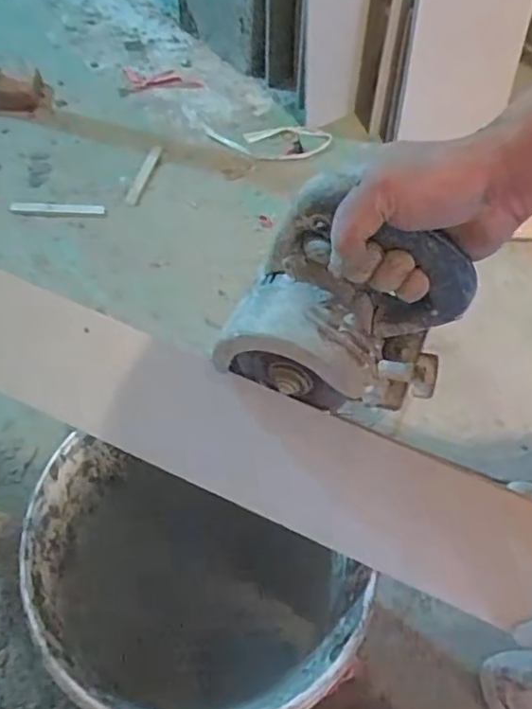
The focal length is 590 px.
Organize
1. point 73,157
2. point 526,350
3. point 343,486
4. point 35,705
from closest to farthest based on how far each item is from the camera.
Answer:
point 343,486
point 35,705
point 526,350
point 73,157

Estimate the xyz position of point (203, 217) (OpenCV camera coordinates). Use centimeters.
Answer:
(-12.1, -26.7, 114.7)

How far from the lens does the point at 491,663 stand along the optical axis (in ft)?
2.481

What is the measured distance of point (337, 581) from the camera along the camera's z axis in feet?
2.054

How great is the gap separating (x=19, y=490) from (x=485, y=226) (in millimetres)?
745

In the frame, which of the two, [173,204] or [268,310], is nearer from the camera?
[268,310]

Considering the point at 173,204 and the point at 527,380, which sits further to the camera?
the point at 173,204

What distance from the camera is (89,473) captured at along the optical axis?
1.982 ft

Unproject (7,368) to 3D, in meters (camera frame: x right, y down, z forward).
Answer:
(-0.226, 0.012, 0.517)

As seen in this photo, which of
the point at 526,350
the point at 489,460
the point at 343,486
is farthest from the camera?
the point at 526,350

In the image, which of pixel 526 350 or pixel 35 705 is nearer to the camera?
pixel 35 705

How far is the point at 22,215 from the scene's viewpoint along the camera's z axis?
111.0 cm

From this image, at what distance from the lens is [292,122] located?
1306 mm

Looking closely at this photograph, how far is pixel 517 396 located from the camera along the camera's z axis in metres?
1.008

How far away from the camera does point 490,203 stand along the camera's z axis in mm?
350

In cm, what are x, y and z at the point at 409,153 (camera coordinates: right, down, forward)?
(8.4, -11.7, 34.4)

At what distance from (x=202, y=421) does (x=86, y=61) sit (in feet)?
4.056

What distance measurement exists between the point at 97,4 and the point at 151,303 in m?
0.970

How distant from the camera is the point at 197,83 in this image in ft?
4.471

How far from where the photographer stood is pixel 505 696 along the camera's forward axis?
2.406 feet

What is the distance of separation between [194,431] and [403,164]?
0.268m

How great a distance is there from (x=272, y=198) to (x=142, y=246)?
11.14 inches

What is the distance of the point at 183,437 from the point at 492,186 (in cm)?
30.1
